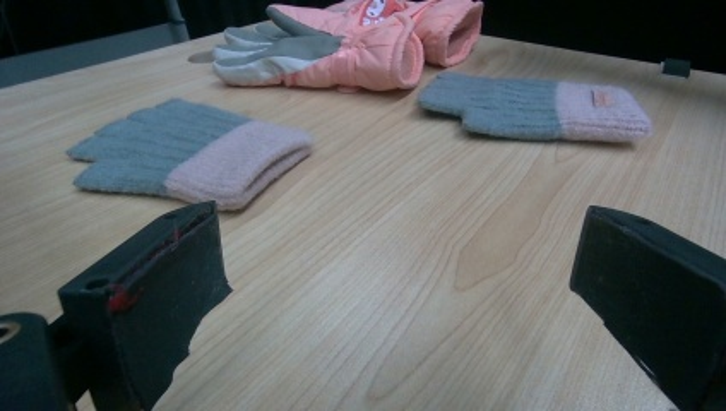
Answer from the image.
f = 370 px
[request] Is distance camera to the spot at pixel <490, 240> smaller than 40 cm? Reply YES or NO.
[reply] YES
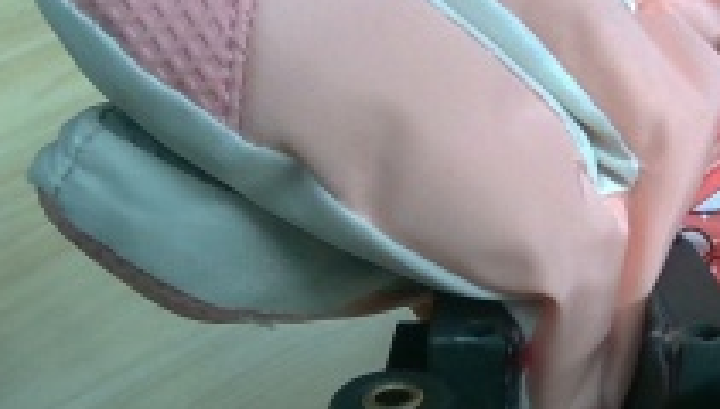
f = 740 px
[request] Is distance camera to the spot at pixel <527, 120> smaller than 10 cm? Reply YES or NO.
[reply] YES
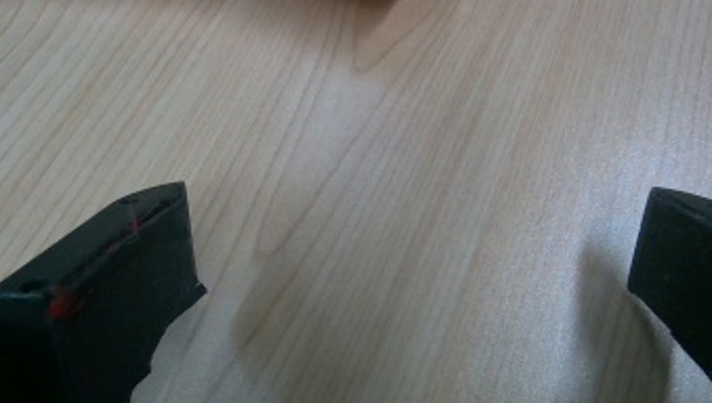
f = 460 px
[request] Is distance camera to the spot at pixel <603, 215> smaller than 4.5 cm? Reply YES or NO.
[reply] NO
